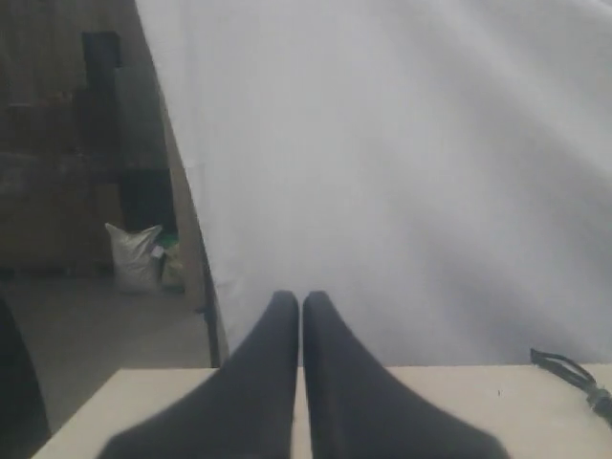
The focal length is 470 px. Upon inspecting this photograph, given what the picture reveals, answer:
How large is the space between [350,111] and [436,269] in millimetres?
373

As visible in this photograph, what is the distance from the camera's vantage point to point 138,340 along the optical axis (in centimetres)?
258.0

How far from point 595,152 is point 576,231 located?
15.8 centimetres

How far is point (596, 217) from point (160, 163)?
299.4cm

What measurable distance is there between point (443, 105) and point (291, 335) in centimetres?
92.6

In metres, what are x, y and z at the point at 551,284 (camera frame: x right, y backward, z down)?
(0.499, -0.961, 0.154)

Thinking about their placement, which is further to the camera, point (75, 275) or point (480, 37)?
point (75, 275)

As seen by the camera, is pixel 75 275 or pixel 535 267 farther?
pixel 75 275

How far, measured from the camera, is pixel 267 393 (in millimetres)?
69

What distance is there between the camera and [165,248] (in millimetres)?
3299

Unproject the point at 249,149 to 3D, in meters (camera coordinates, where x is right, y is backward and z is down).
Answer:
(-0.117, -0.998, -0.124)

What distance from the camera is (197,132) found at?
39.62 inches

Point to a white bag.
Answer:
(133, 259)

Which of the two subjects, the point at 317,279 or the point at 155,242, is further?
the point at 155,242

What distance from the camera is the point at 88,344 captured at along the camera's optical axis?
8.478 ft

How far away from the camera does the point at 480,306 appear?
0.979 m

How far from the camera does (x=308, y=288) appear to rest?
3.368 feet

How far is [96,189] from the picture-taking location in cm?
349.9
